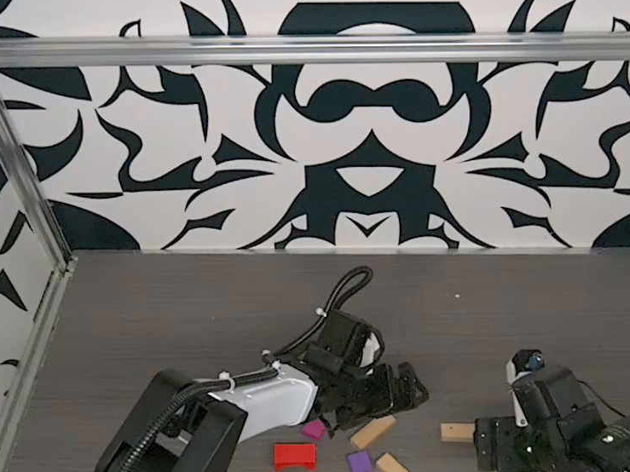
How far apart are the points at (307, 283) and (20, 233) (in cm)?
52.6
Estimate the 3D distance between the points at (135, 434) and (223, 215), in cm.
72.9
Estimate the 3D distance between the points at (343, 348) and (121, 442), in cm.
32.6
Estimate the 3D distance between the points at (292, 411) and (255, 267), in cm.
59.6
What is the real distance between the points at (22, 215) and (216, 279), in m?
0.361
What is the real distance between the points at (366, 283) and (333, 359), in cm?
12.9
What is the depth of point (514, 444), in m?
0.781
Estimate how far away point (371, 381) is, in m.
0.898
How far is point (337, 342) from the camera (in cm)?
81.1
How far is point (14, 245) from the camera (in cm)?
112.9
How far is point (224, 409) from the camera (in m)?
0.574
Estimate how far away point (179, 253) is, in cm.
125.2
